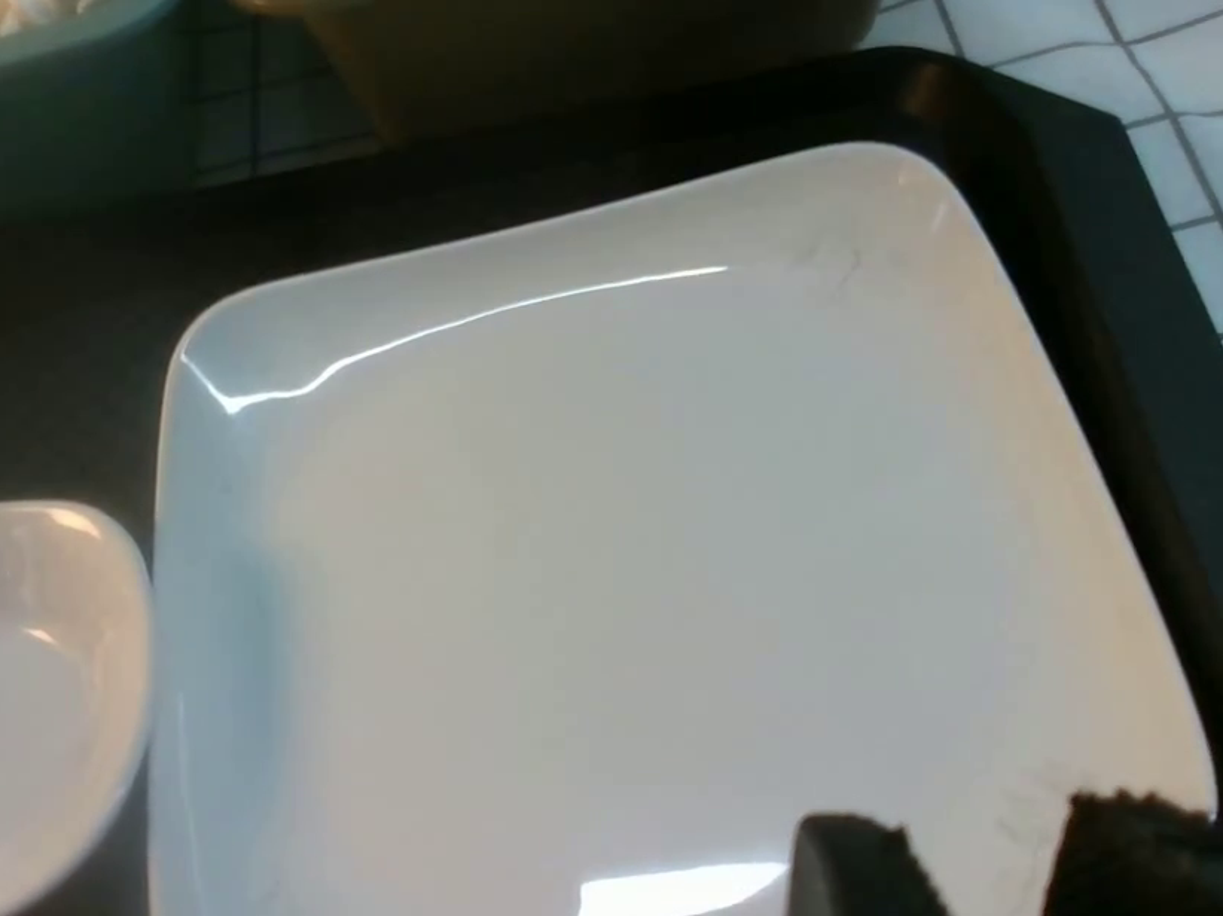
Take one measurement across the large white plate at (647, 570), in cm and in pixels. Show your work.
Real size ≈ 25.2 cm
Edge pixels: (154, 746), (1115, 510)
Apparent size = sqrt((1115 - 154)^2 + (746 - 510)^2) = 990 px
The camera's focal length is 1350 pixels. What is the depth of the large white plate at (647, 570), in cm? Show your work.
Distance from the camera = focal length * real size / apparent size = 1350 * 25.2 / 990 = 34.4 cm
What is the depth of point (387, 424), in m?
0.414
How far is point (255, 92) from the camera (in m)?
0.528
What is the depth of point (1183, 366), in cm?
33.3
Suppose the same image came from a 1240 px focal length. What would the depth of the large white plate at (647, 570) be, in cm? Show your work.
Distance from the camera = focal length * real size / apparent size = 1240 * 25.2 / 990 = 31.6 cm
